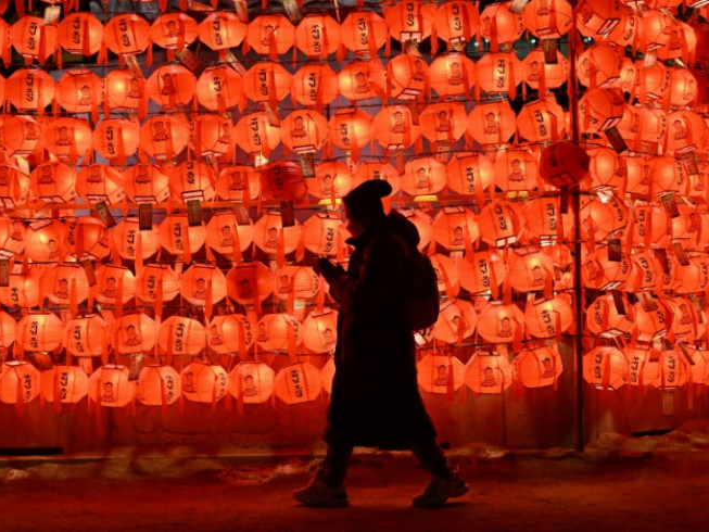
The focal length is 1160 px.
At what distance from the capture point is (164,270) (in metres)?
8.88

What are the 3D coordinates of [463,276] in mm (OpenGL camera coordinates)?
(823, -78, -8815)

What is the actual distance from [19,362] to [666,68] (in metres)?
5.71

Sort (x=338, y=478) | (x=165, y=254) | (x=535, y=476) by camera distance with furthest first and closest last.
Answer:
(x=165, y=254)
(x=535, y=476)
(x=338, y=478)

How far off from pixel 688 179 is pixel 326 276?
4203 millimetres

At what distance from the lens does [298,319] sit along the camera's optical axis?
363 inches

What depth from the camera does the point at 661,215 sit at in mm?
9220

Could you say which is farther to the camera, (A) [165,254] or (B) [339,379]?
(A) [165,254]

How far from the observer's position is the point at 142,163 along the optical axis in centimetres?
894

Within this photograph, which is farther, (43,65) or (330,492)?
(43,65)

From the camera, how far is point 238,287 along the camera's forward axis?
8.69 meters

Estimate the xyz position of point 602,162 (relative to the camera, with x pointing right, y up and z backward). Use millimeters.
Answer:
(1880, 788, -8833)

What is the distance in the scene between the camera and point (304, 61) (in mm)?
9378

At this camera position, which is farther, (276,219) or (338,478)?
(276,219)

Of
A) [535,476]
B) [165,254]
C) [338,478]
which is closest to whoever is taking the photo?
[338,478]

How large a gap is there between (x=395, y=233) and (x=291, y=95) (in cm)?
256

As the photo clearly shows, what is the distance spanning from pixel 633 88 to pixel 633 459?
2991 mm

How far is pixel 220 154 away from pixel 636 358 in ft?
11.9

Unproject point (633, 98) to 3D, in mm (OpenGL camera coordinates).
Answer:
(2369, 1424, -9869)

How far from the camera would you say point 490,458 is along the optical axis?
9.09 meters

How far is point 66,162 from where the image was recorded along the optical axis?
9.15 meters

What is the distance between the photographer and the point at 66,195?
8.96 metres

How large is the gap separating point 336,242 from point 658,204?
2.68 meters
